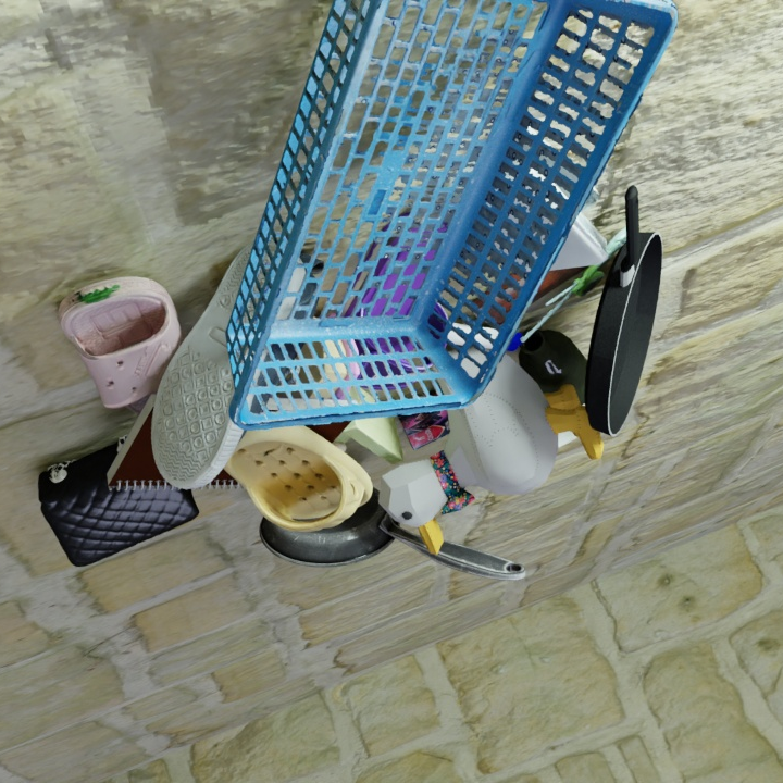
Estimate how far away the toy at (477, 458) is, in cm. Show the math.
Edges: (382, 508), (577, 393)
True span across the view ≈ 27.0 cm
Apparent span = √((577 − 382)² + (508 − 393)²) = 226 px
Focal length ≈ 1000 px
Depth = focal length × true span / apparent span = 1000 × 27.0 / 226 = 119.5 cm
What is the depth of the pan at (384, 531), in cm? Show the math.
Edges: (265, 546), (519, 564)
True span across the view ≈ 33.2 cm
Apparent span = √((519 − 265)² + (564 − 546)²) = 255 px
Depth = focal length × true span / apparent span = 1000 × 33.2 / 255 = 130.2 cm
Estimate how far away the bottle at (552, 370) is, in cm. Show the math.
Edges: (530, 336), (584, 401)
True span across the view ≈ 10.7 cm
Apparent span = √((584 − 530)² + (401 − 336)²) = 85 px
Depth = focal length × true span / apparent span = 1000 × 10.7 / 85 = 125.9 cm
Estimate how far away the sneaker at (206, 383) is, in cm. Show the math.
Edges: (250, 249), (175, 487)
True span across the view ≈ 21.9 cm
Apparent span = √((250 − 175)² + (487 − 249)²) = 250 px
Depth = focal length × true span / apparent span = 1000 × 21.9 / 250 = 87.6 cm
